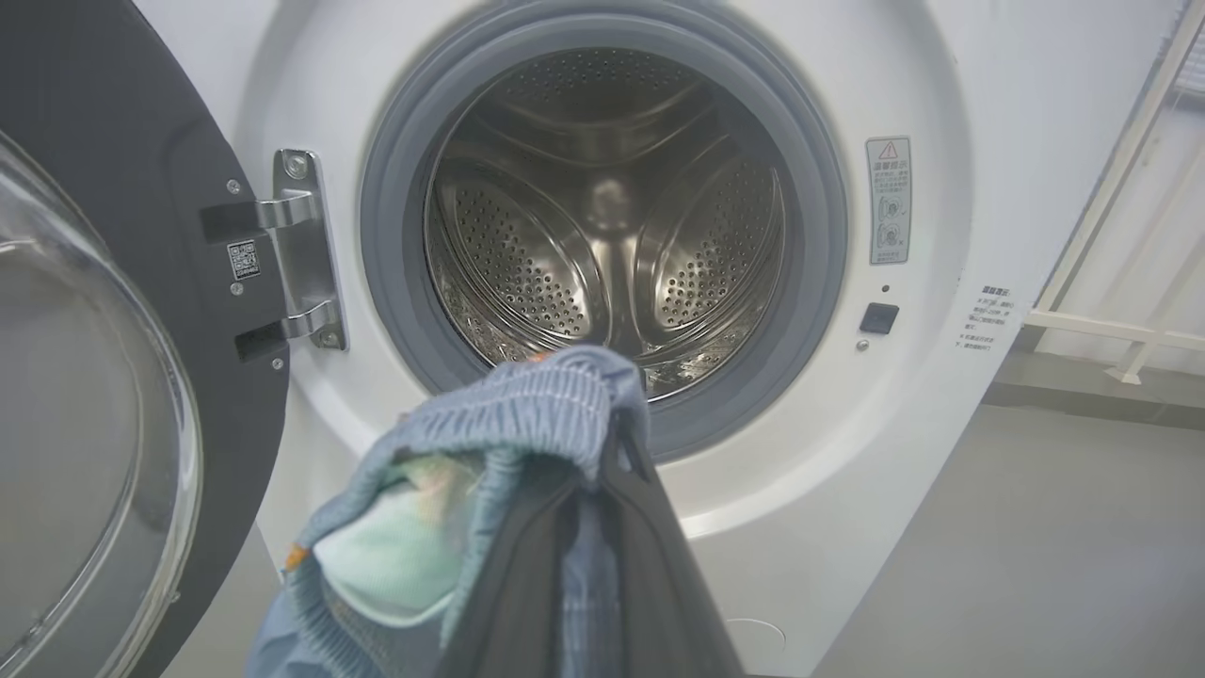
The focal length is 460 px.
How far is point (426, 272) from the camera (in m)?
0.337
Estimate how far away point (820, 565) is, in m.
0.403
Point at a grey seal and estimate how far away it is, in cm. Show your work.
Location: (394, 234)
Edges: (373, 136), (842, 278)
Size in pixels = √((842 − 373)² + (278 − 136)²) = 490 px
Actual size ≈ 30.3 cm
Depth = focal length × actual size / size in pixels = 460 × 30.3 / 490 = 28.4 cm
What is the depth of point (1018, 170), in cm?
25.4
